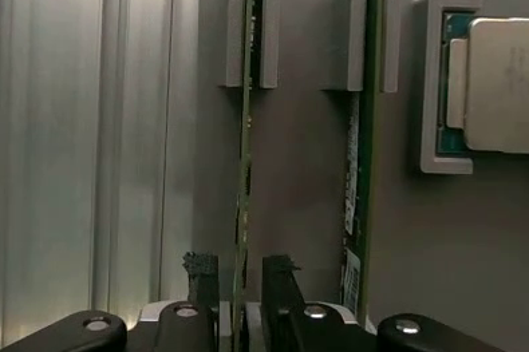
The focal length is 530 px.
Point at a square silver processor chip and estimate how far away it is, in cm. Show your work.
Position in the image: (524, 60)
Opposite edges: (521, 153), (527, 19)
Size in pixels = √((527 − 521)² + (153 − 19)²) = 134 px
True size ≈ 4.3 cm
Depth = focal length × true size ÷ size in pixels = 530 × 4.3 ÷ 134 = 17.0 cm
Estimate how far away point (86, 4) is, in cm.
18.4
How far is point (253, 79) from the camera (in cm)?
16.0
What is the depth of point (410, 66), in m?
0.178
